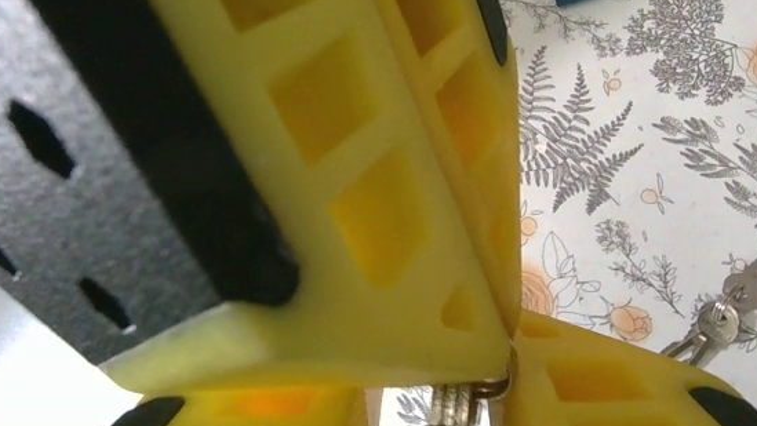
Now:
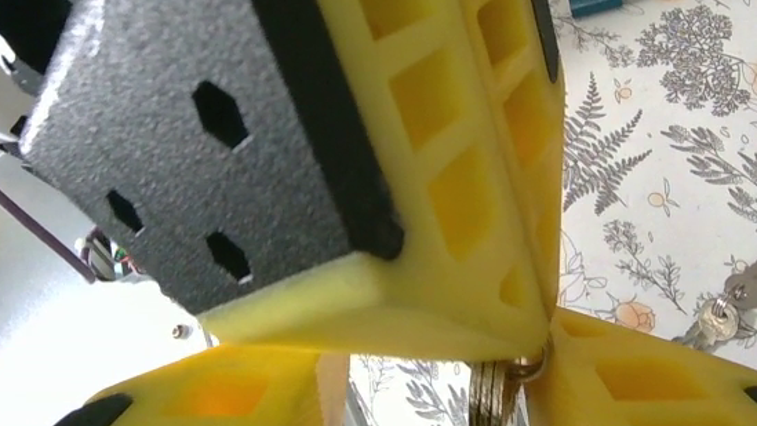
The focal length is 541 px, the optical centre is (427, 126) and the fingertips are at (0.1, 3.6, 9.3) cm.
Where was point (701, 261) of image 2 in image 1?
[698, 260]
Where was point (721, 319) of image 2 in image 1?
[721, 321]
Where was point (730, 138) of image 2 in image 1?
[725, 128]
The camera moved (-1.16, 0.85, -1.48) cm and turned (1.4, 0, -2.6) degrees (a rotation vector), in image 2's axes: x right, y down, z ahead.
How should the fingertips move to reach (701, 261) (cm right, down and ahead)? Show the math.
Match in image 1: (698, 260)
Lens distortion: small
Without the rotation = (698, 260) rotated by (-1.4, 0, 2.6) degrees = (693, 286)
Parallax in y = 286 - 261 = 25 px
Pixels from centre = 286 - 126 = 160 px
Depth = (focal length * move down - pixels from centre * move ahead) / parallax = (541 * 0.85 - 160 * (-1.48)) / 25 = (459.85 - (-236.8)) / 25 = 696.65 / 25 = 27.9 cm
Right of the camera ≈ 14.3 cm
Down from the camera ≈ 7.0 cm
Offset = (right, down, depth) - fingertips = (14.3, 7.0, 27.9) - (0.1, 3.6, 9.3) = (14.2, 3.4, 18.6) cm
Between the fingers? no
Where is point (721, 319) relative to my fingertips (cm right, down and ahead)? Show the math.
Match in image 1: (721, 321)
Lens distortion: small
Without the rotation = (721, 321) rotated by (-1.4, 0, 2.6) degrees = (714, 349)
Parallax in y = 349 - 319 = 30 px
Pixels from centre = 349 - 126 = 223 px
Depth = (focal length * move down - pixels from centre * move ahead) / parallax = (541 * 0.85 - 223 * (-1.48)) / 30 = (459.85 - (-330.04)) / 30 = 789.89 / 30 = 26.3 cm
Right of the camera ≈ 14.5 cm
Down from the camera ≈ 9.5 cm
Offset = (right, down, depth) - fingertips = (14.5, 9.5, 26.3) - (0.1, 3.6, 9.3) = (14.4, 5.9, 17.0) cm
Between the fingers? no
